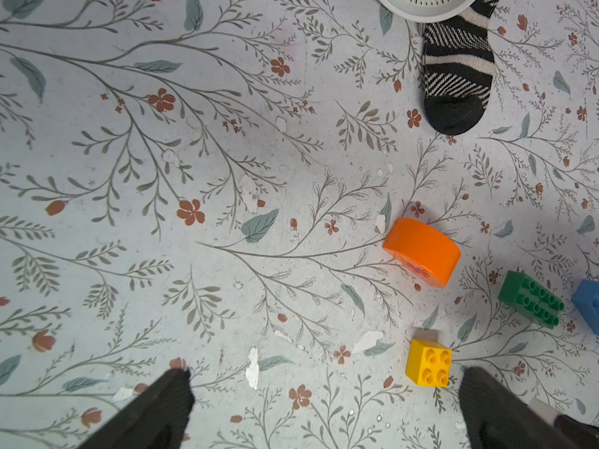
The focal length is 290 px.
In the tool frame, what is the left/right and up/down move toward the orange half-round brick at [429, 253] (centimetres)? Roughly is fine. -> Move 8 cm right and 4 cm down.
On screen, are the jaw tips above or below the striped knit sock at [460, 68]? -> In the picture, the jaw tips are below the striped knit sock at [460, 68].
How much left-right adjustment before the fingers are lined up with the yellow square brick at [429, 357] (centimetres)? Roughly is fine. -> Around 8 cm right.
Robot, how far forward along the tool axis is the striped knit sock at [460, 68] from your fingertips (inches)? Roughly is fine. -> 9 in from the fingertips.
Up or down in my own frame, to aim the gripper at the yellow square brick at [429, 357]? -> Move down.
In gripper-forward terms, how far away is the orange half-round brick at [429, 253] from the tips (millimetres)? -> Roughly 134 mm ahead of the tips.
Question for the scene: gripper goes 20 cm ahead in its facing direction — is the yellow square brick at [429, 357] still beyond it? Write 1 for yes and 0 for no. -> 0
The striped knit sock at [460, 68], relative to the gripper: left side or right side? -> Right for the striped knit sock at [460, 68].
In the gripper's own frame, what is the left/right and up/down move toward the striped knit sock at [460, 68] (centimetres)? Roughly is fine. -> Shift 12 cm right and 9 cm up.
